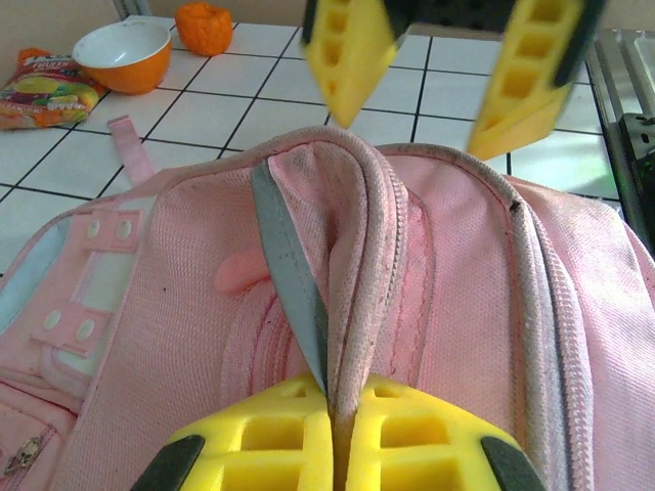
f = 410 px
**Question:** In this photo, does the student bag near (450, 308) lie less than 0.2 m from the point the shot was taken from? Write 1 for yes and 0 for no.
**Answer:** 1

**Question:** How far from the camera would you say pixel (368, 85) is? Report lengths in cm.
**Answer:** about 19.2 cm

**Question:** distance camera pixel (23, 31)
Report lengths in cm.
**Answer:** about 54.6 cm

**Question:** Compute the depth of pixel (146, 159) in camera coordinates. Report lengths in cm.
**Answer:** about 44.2 cm

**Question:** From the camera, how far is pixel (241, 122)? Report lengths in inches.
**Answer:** about 18.7 in

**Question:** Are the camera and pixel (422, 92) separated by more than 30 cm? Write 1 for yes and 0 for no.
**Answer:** 1

